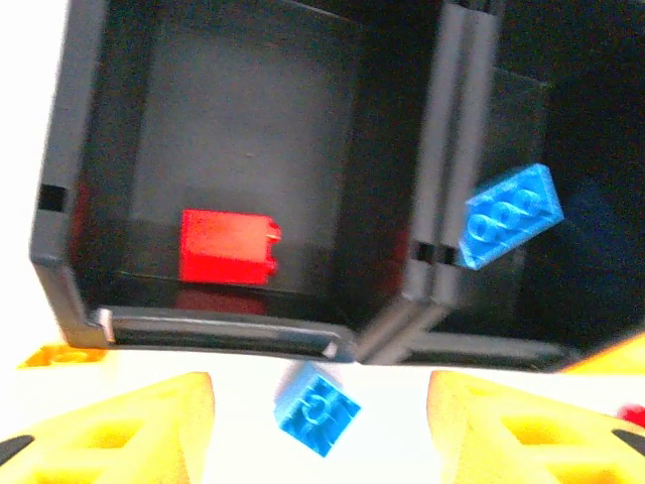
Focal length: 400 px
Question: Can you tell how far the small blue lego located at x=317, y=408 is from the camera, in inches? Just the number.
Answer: 7.9

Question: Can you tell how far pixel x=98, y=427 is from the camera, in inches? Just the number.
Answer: 2.7

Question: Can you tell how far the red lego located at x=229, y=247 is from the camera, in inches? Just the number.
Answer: 6.9

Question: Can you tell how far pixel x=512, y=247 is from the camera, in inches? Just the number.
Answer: 9.4

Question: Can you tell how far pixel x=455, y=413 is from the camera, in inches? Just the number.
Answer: 3.0

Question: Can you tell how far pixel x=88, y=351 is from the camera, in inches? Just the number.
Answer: 6.6

